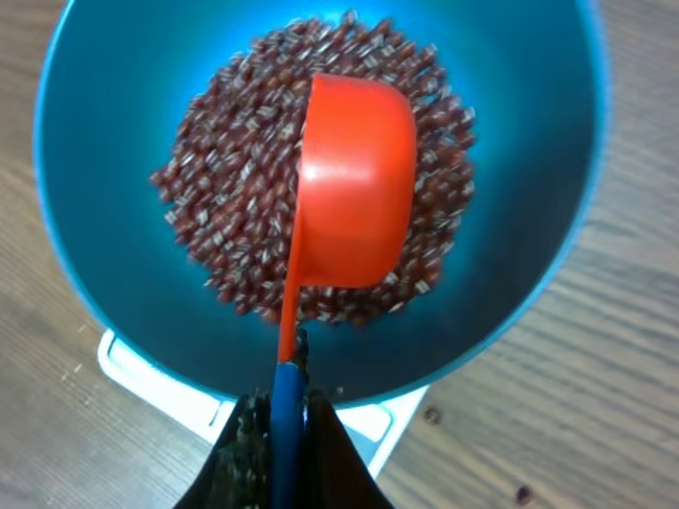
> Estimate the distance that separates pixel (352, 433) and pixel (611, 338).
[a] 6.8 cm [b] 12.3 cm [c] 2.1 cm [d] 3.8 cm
b
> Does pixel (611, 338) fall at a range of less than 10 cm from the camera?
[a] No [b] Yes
a
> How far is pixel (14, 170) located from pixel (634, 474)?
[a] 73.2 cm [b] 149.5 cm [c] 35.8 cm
c
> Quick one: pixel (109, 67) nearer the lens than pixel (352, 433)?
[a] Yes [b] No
a
